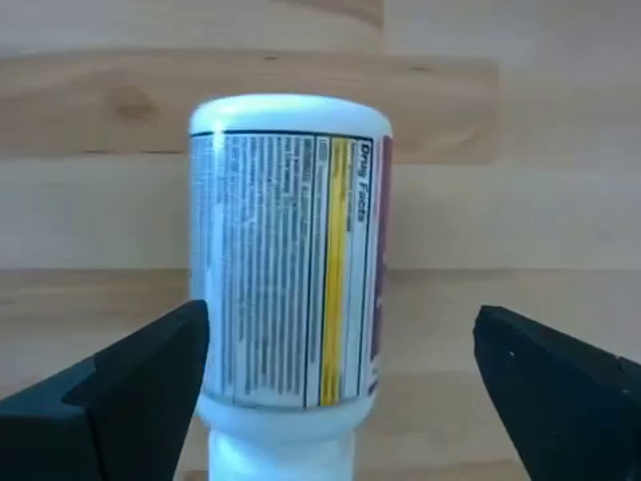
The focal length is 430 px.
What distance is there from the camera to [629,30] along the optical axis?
19.3 cm

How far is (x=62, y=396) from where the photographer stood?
0.193 ft

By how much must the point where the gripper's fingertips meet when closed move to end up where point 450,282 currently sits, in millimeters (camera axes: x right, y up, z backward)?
(55, 1, -95)

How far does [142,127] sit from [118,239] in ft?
0.165

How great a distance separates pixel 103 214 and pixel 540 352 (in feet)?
0.573

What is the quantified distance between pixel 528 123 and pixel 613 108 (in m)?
0.039

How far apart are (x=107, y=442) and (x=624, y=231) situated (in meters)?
0.228

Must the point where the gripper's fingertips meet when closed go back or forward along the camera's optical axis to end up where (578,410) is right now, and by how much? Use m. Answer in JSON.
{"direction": "back", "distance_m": 0.037}

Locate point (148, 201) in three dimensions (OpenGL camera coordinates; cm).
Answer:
(-7.5, 1.7, -18.7)

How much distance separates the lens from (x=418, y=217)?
199 mm

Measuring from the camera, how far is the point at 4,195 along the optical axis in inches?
7.16

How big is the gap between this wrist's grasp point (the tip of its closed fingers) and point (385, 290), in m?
0.097

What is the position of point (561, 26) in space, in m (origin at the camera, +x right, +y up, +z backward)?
(0.104, 0.092, -0.190)

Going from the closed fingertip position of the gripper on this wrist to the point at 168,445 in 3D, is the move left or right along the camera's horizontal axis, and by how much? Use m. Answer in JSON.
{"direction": "left", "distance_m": 0.034}

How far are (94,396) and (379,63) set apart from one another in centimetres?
17.0

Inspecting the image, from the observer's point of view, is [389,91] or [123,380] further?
[389,91]

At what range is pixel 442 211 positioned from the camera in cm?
19.9

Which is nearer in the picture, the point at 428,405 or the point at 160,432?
the point at 160,432

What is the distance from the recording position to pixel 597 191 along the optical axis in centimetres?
20.2

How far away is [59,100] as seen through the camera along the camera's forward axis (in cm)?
17.6

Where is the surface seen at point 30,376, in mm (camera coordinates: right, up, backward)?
(-137, -64, -195)

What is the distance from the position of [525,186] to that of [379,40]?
0.301ft

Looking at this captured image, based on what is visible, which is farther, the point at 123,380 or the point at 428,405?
the point at 428,405

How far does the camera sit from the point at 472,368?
21.2 cm

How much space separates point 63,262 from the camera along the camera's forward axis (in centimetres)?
18.9
